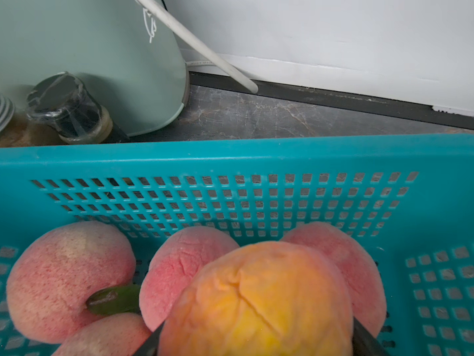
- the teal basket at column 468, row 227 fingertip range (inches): 5.3
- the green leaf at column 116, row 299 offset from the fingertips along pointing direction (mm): 35
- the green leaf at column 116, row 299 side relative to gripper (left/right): left
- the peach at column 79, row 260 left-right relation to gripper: left
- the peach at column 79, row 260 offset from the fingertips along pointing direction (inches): 1.6
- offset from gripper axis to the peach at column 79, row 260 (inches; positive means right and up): (-4.6, -0.8)
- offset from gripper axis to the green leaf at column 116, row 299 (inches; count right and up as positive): (-3.8, -1.9)
